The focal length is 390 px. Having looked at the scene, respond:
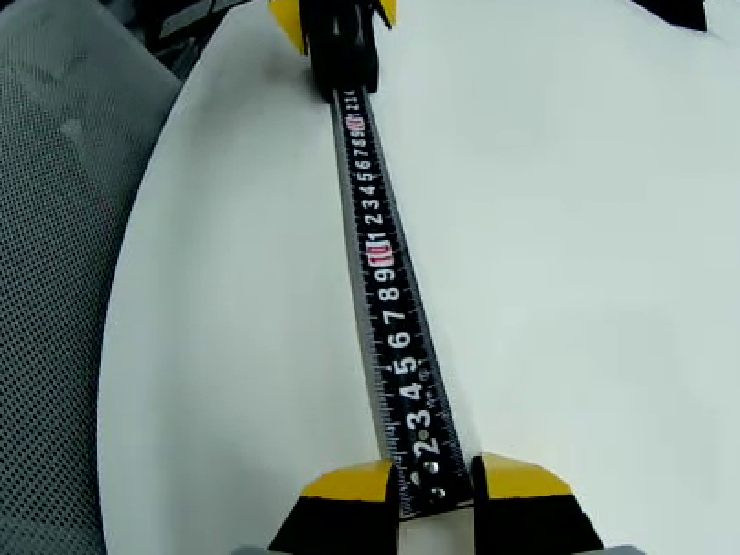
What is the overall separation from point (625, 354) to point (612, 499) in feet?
0.192

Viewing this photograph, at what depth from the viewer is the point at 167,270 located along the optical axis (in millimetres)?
197

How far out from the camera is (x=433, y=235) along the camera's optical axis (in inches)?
6.91

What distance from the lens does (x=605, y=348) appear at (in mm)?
132

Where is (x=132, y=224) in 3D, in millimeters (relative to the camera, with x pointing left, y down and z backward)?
(162, -35, -227)

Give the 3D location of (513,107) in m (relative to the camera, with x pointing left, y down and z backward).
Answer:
(-0.089, -0.110, -0.219)

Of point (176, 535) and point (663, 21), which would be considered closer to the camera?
point (176, 535)

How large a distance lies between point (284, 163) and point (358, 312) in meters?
0.115

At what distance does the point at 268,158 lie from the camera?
23.0 cm

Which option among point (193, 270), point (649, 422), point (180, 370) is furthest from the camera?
point (193, 270)

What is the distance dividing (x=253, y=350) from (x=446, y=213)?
108mm

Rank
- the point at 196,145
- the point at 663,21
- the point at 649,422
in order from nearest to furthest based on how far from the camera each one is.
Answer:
the point at 649,422 < the point at 196,145 < the point at 663,21

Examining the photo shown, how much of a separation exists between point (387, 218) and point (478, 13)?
0.973 feet

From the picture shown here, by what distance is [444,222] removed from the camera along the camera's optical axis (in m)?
0.178

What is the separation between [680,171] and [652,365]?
0.436 feet

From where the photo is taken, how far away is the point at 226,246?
0.645 ft

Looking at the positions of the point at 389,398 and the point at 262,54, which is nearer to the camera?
the point at 389,398

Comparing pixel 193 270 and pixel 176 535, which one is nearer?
pixel 176 535

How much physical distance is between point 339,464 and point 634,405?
0.114 meters

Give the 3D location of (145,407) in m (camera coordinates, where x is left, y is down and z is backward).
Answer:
(0.109, 0.060, -0.156)

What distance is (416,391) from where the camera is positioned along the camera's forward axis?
0.127 meters

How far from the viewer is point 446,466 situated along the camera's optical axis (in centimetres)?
11.0

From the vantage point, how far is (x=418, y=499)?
106mm
